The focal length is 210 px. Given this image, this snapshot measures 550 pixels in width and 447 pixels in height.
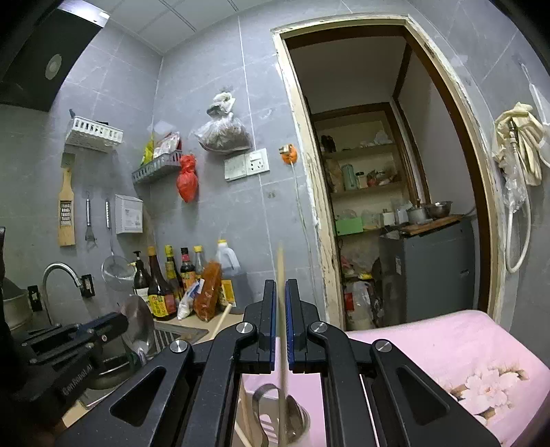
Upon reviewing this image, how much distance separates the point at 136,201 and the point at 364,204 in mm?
1840

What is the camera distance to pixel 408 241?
88.8 cm

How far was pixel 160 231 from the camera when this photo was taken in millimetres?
886

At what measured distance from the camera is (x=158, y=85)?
915 mm

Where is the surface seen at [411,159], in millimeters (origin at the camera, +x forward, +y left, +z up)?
(1560, -1235, 662)

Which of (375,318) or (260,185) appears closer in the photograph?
(260,185)

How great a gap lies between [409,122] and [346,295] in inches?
62.20

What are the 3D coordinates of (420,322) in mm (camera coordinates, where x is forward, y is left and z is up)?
(337, -303, -189)

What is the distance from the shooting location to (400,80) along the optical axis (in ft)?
3.868

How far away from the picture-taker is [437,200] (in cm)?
127.6

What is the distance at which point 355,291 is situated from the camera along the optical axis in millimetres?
1503

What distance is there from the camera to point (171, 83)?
2.879ft

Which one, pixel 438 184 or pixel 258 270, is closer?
pixel 258 270

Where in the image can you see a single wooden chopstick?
(282, 361)

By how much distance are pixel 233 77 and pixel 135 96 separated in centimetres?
57.2

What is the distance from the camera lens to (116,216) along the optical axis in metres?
0.688

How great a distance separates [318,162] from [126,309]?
0.698m

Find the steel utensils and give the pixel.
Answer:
(295,415)

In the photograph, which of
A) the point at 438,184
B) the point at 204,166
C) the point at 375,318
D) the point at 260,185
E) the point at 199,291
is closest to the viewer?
the point at 199,291
